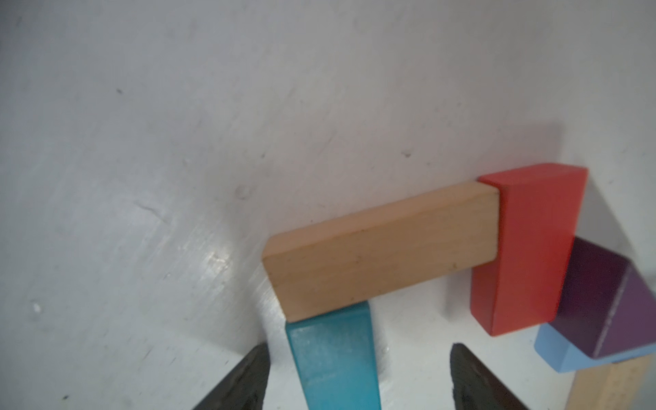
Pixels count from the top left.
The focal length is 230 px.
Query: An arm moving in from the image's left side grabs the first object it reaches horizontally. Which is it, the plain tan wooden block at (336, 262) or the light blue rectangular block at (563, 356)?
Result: the plain tan wooden block
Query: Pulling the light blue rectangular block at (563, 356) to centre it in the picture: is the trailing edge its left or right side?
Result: right
